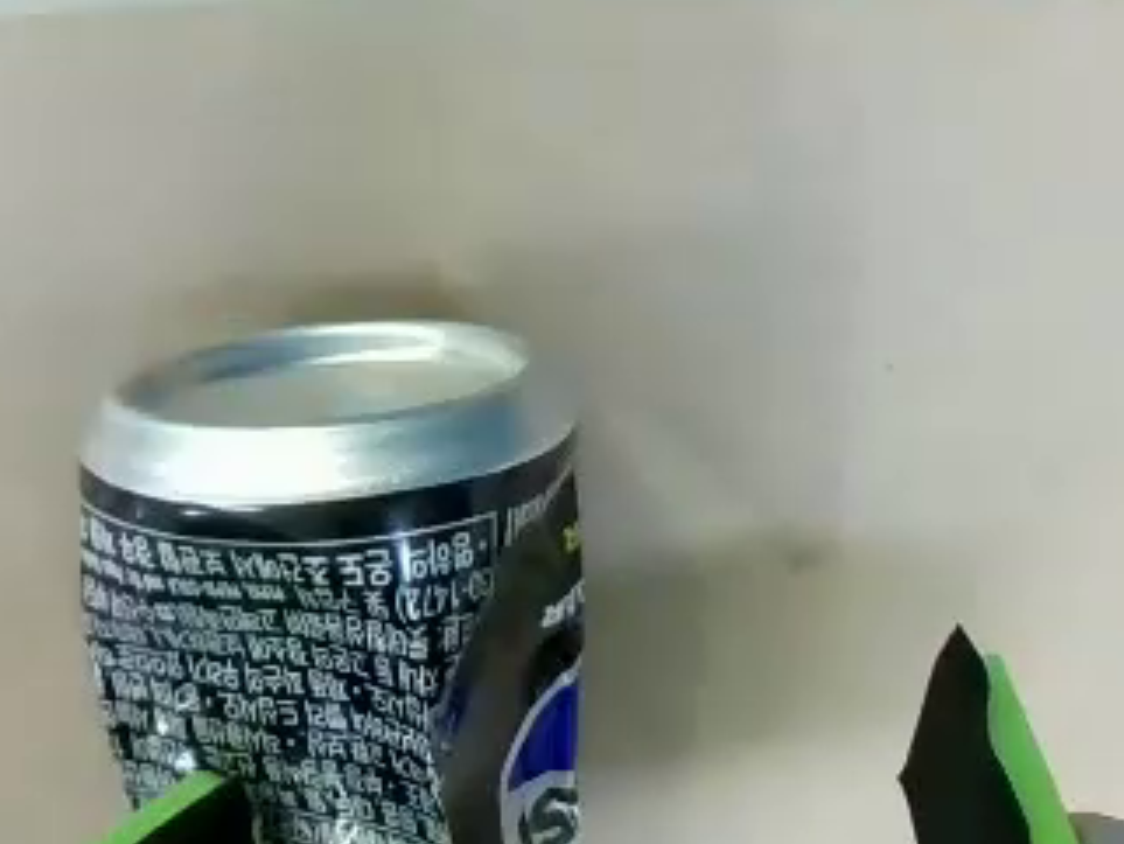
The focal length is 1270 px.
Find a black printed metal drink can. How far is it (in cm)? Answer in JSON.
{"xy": [327, 509], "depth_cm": 11.1}
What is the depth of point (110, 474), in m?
0.12
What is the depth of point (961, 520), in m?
0.17
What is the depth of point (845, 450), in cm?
16.3
